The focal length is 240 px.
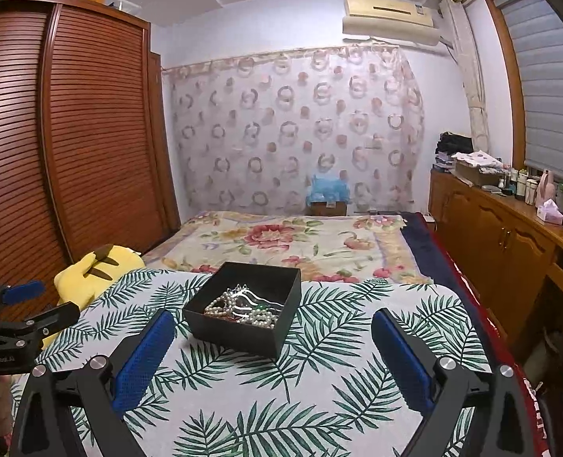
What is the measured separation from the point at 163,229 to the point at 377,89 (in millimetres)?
2004

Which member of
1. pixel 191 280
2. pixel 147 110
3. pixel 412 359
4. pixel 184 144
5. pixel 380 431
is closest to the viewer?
pixel 412 359

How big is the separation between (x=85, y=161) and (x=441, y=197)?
2.40m

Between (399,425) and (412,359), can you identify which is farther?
(399,425)

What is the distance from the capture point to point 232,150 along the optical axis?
2.14 m

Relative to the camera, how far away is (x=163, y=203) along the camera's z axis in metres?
1.38

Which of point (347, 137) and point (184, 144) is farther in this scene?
point (184, 144)

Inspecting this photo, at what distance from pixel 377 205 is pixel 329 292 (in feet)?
6.30

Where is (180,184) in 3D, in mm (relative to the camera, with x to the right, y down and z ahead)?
(-1029, -467, 2320)

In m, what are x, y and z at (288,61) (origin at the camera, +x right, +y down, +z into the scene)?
(0.072, -1.473, 1.779)

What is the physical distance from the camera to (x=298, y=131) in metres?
2.02

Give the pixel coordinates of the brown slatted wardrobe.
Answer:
(57, 135)

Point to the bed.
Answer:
(294, 242)

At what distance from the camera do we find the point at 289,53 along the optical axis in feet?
5.73

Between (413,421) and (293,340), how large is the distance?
0.616 ft

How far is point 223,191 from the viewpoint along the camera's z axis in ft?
7.54

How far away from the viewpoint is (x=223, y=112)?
6.620 ft

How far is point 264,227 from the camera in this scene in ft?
4.61

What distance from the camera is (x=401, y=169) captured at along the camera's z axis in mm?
1935

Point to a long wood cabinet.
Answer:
(512, 234)
